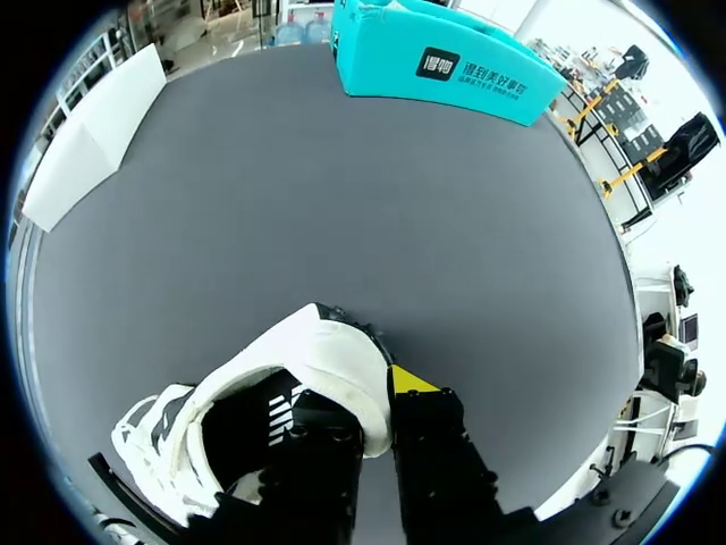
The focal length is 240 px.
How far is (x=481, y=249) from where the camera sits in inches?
9.82

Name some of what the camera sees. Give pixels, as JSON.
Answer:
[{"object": "teal cardboard box", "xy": [437, 63]}, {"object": "white shoe", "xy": [289, 380]}]

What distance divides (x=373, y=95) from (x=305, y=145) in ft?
0.490

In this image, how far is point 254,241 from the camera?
0.201m

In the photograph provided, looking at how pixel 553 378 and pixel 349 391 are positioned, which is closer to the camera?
pixel 349 391

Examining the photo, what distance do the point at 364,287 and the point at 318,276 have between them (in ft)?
0.140

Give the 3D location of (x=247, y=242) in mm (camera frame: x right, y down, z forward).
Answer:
(-125, -35, 200)

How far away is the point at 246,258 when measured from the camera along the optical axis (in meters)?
0.196

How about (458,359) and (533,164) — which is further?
(533,164)

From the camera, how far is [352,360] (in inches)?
3.61

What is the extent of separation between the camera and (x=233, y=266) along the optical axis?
0.628 feet

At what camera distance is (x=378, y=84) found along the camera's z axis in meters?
0.261

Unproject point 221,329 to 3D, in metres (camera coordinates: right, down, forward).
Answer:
(-0.141, 0.045, 0.176)

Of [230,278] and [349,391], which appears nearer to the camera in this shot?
[349,391]

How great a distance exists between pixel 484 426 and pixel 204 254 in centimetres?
33.5

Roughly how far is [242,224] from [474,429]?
31.4 cm

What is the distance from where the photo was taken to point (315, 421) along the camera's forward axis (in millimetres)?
71

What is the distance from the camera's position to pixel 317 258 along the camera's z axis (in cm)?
21.0
